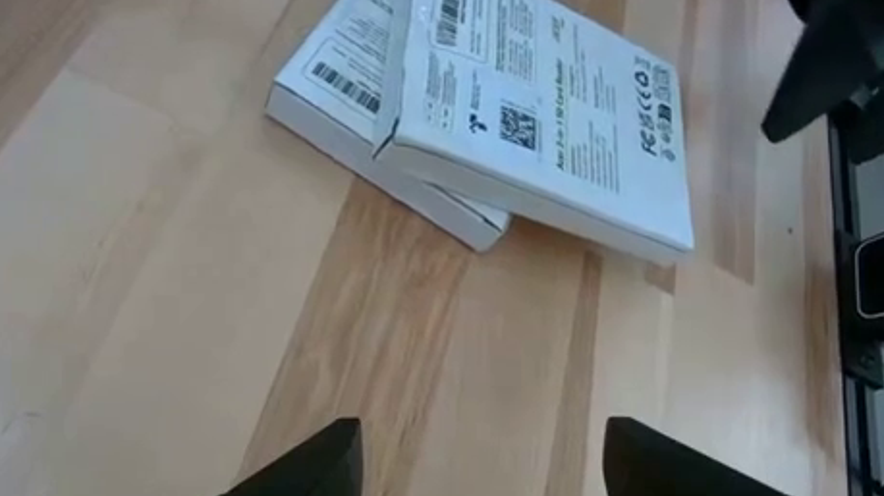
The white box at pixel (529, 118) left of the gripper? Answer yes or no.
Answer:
No.
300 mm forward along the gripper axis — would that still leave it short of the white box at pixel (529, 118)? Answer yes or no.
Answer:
No.
